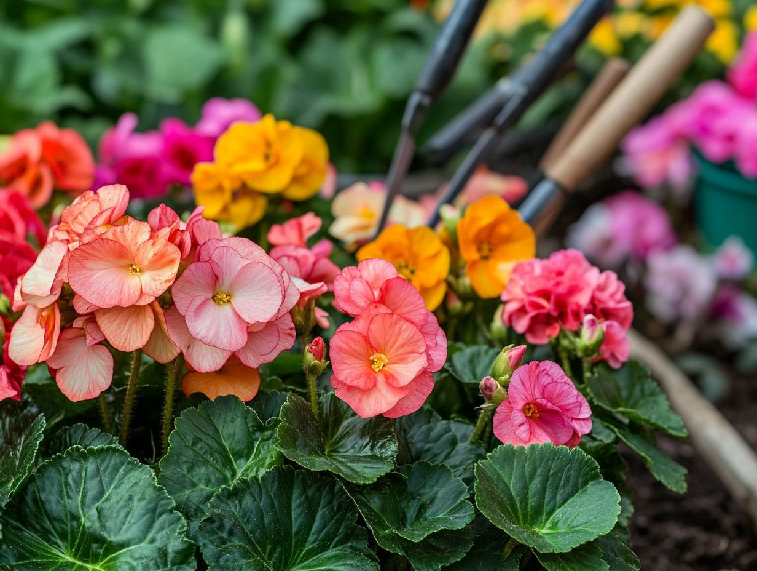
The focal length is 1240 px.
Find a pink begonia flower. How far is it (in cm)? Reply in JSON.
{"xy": [232, 291], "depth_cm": 54.9}
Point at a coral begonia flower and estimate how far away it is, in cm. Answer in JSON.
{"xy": [380, 363], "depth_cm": 55.4}
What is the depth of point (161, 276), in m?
0.536
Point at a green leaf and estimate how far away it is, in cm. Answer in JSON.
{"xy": [284, 526], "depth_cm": 54.9}
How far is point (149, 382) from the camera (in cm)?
63.7
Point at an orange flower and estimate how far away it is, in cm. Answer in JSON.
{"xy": [493, 244], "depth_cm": 70.7}
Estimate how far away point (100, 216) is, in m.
0.559
